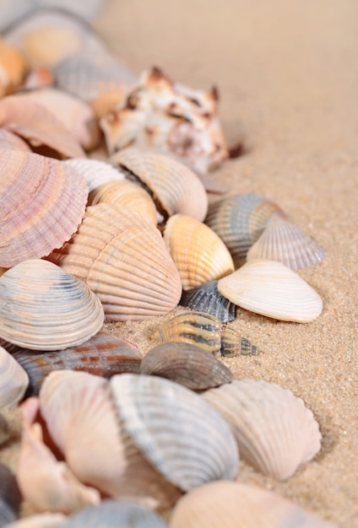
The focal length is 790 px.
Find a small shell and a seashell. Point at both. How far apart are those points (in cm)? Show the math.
Small shell: pixel (268, 425), depth ≈ 16.9 cm
Seashell: pixel (240, 508), depth ≈ 14.9 cm
Offset across the image ≈ 1.4 cm
Depth offset = 16.9 - 14.9 = 2.0 cm
Total distance = √(offset across the image² + depth offset²) = √(1.4² + 2.0²) = 2.4 cm
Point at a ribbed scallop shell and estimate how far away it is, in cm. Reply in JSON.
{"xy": [122, 264], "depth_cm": 20.3}
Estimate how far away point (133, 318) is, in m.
0.20
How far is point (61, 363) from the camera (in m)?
0.18
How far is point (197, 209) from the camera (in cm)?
23.9
